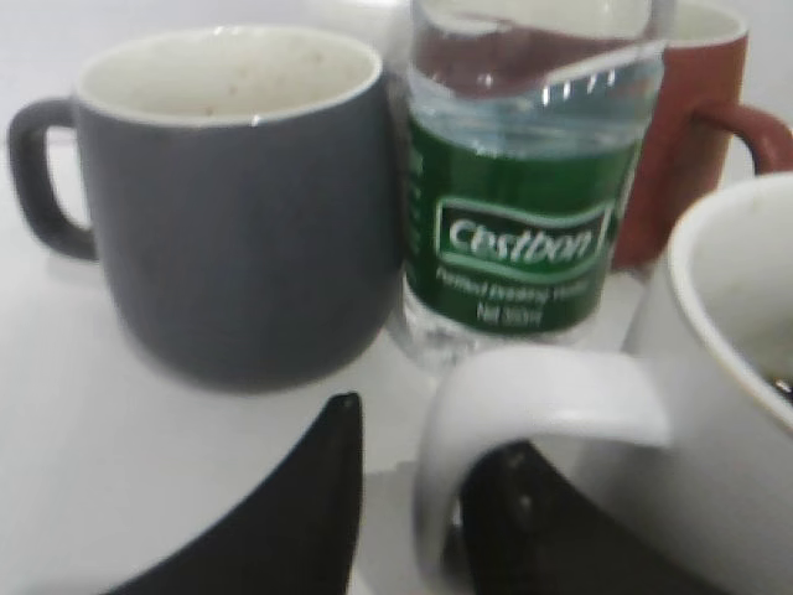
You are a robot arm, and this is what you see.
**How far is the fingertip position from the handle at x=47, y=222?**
~5.8 inches

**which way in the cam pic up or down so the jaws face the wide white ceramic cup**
up

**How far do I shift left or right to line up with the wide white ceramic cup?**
right: 1.3 inches

